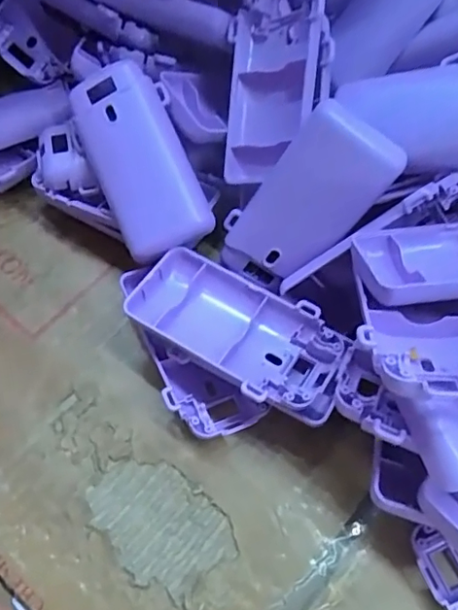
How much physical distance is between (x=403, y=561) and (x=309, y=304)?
11.9 cm

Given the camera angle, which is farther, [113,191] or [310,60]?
[113,191]

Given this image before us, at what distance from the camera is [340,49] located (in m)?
0.276

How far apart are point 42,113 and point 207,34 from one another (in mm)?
106

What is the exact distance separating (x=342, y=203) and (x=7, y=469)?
194 mm

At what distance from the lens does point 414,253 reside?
237 mm

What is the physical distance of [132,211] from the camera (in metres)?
0.268

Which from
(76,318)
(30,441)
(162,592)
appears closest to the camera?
(162,592)

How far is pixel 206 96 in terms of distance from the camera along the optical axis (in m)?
0.299

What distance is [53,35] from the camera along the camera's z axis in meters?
0.341

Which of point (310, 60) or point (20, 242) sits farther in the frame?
point (20, 242)

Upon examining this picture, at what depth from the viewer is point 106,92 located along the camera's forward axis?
10.71 inches

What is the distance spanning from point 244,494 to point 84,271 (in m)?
0.147

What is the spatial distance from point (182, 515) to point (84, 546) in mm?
45

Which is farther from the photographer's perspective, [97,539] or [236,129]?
[236,129]

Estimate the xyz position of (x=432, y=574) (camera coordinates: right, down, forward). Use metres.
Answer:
(0.084, 0.111, 0.225)

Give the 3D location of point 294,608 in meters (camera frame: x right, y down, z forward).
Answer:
(0.027, 0.127, 0.227)

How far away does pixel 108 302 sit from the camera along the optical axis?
29.4 centimetres

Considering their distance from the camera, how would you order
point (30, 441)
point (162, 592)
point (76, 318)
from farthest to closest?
1. point (76, 318)
2. point (30, 441)
3. point (162, 592)

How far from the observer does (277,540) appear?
0.787 feet

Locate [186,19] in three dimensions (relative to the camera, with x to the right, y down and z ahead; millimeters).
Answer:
(-21, -139, 280)

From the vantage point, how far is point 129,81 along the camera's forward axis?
0.894ft

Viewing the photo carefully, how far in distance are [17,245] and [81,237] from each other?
0.116 feet
